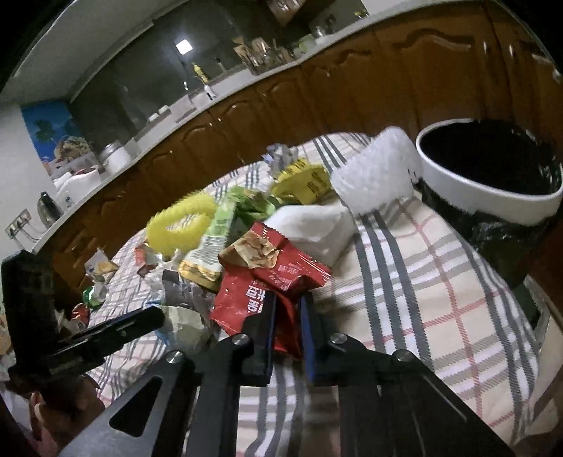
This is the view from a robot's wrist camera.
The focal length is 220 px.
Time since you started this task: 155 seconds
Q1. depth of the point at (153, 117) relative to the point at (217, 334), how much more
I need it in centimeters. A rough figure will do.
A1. 142 centimetres

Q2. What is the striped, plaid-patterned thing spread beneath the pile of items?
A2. It is a tablecloth covering the table.

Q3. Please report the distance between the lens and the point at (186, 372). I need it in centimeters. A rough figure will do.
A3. 6 centimetres

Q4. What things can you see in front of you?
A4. Crumpled packets, a striped tablecloth, a white-rimmed black tub, wooden cabinets and black gripper parts.

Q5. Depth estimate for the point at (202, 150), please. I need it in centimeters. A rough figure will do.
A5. 138 centimetres

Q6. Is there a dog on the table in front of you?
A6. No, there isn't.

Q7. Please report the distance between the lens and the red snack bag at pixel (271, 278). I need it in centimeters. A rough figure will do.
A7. 13 centimetres

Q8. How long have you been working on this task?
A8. 155 seconds

